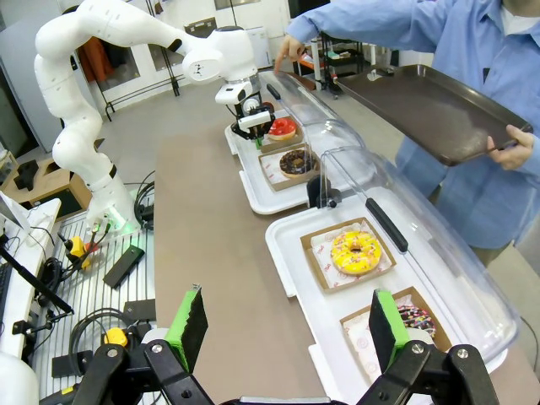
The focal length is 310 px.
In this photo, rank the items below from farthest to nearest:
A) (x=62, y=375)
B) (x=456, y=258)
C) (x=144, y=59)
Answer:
(x=144, y=59)
(x=62, y=375)
(x=456, y=258)

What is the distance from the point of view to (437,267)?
0.330m

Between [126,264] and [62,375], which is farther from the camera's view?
[126,264]

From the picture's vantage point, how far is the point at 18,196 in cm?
211.6

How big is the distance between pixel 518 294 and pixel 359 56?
8.652ft

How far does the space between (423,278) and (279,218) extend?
1.316ft

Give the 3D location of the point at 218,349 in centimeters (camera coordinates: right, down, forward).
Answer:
(-9.0, 24.3, 48.9)

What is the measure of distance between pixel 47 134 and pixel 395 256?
4323 millimetres

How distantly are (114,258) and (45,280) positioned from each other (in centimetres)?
27.5

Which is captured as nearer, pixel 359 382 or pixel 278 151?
pixel 359 382

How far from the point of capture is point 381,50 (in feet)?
9.913

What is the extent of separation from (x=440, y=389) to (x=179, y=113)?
3.549 meters

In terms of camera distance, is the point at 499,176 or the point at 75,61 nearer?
the point at 499,176

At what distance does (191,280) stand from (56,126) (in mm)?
3900

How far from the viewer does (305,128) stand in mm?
603

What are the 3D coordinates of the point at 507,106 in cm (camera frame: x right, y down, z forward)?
(43.5, -18.8, 42.2)

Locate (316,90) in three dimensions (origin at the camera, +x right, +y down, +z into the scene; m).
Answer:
(0.498, -1.284, 3.138)

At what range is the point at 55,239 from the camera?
3.258ft

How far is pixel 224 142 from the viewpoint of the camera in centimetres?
96.1

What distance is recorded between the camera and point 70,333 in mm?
699

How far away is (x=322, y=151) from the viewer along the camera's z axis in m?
0.553

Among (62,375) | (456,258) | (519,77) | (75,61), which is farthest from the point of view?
(75,61)

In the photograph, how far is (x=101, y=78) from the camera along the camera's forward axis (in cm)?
328.2
